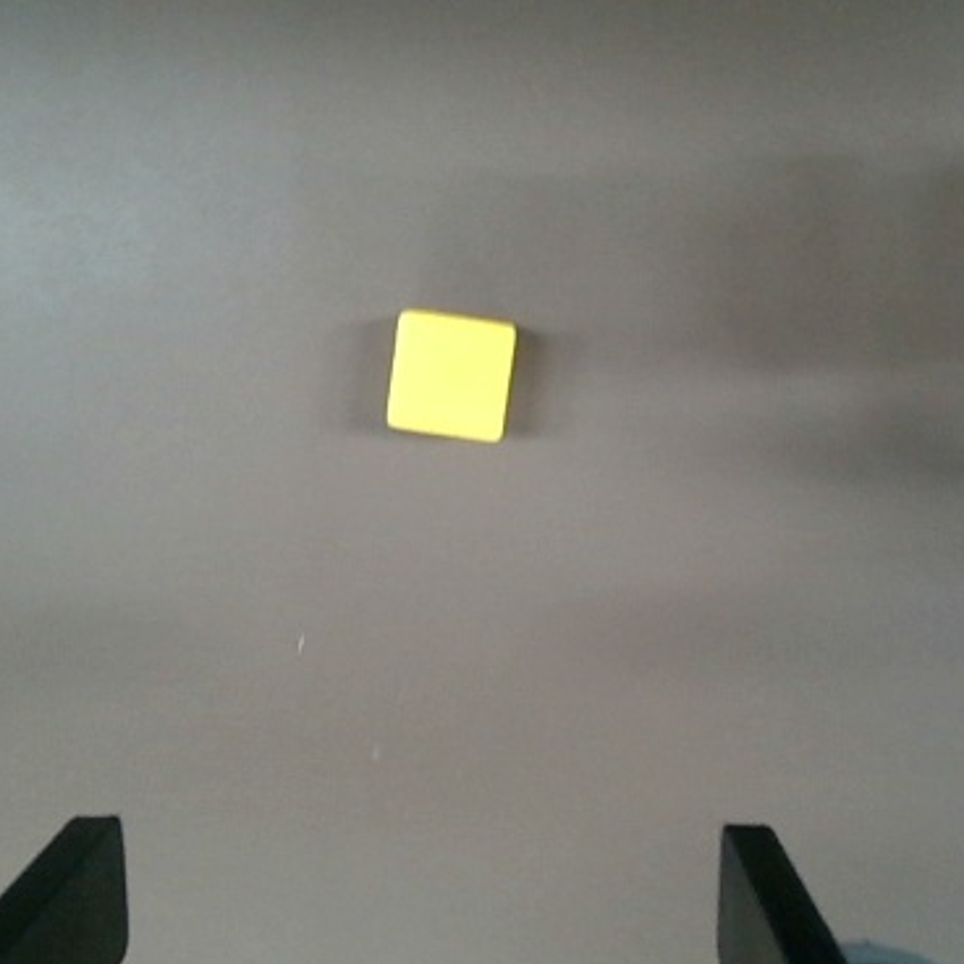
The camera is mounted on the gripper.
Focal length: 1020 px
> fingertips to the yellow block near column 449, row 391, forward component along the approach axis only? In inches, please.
Approx. 11.0 inches
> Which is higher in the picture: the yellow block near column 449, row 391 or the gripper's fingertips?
The yellow block near column 449, row 391
